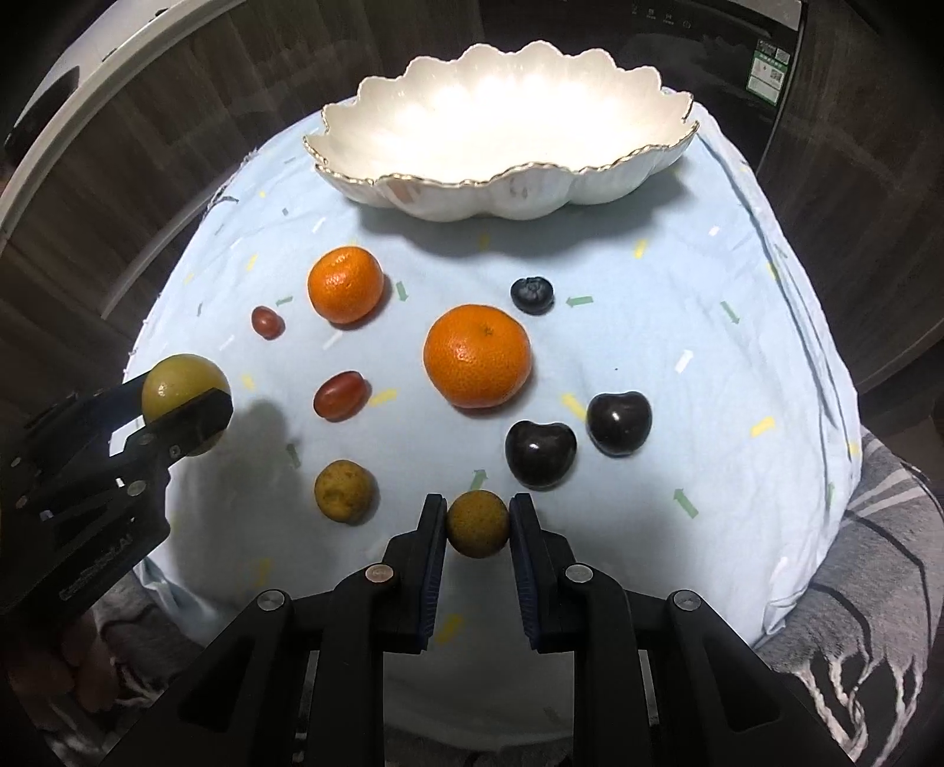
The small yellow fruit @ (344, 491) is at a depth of fourteen centimetres.
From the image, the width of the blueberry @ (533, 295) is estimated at two centimetres.
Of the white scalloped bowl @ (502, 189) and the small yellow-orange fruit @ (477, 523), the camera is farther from the white scalloped bowl.
